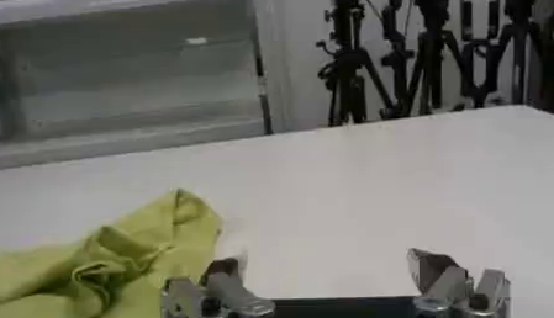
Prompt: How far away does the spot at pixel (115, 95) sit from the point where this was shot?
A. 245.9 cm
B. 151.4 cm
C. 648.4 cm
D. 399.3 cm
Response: B.

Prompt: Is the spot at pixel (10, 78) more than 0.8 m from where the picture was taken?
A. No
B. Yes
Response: B.

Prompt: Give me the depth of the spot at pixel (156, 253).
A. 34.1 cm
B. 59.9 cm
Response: A.

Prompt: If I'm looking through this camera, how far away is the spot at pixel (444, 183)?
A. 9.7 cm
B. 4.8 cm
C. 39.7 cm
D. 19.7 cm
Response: C.

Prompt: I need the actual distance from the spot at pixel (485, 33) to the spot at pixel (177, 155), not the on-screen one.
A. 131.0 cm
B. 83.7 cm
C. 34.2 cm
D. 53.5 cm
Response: A.

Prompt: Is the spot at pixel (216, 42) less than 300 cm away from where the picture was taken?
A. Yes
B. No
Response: A.

